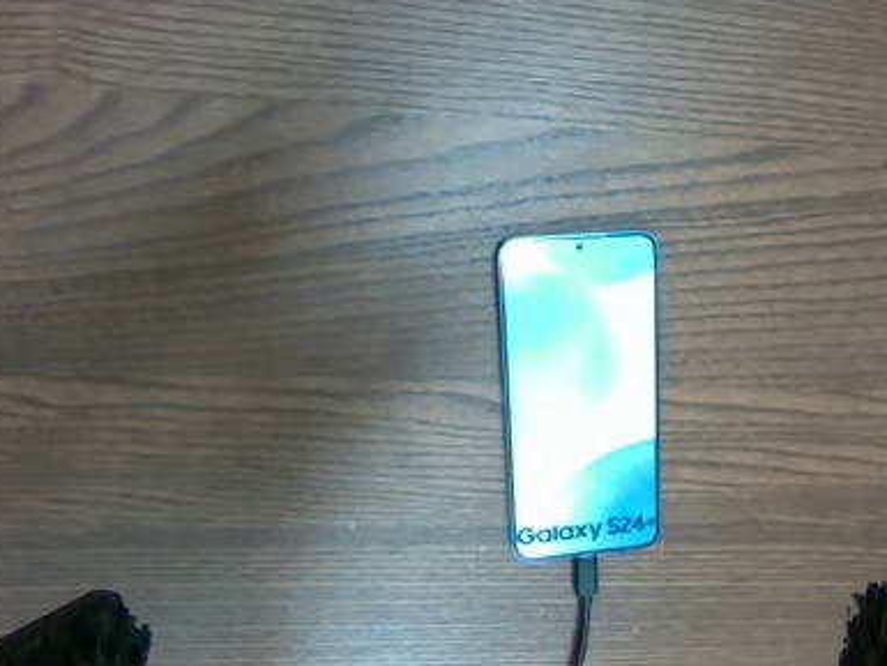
**Would you mind estimating how wide the phone at (579, 392) is? Tell me briefly.**
Approximately 7.4 cm.

**What's the overall length of the phone at (579, 392)? Tell me briefly.**
Somewhere around 15.6 cm.

**Give the depth of the phone at (579, 392) relative to the camera. Answer in a sentence.**
It's 35.6 cm away.

